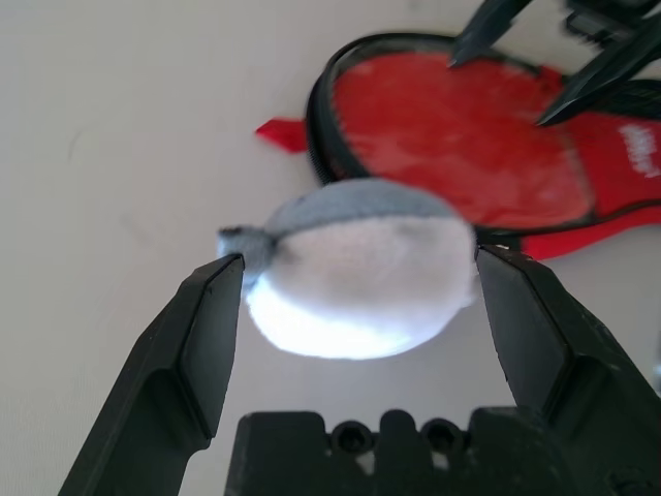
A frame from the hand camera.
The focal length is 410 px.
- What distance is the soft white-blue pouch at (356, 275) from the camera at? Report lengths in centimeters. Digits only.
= 12
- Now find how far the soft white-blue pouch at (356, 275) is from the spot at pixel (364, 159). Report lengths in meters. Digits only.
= 0.12
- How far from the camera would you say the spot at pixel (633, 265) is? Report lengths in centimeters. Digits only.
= 23
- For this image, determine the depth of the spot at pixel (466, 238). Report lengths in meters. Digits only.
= 0.13
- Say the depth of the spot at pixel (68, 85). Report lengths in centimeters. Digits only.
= 23
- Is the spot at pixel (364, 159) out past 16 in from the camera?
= No
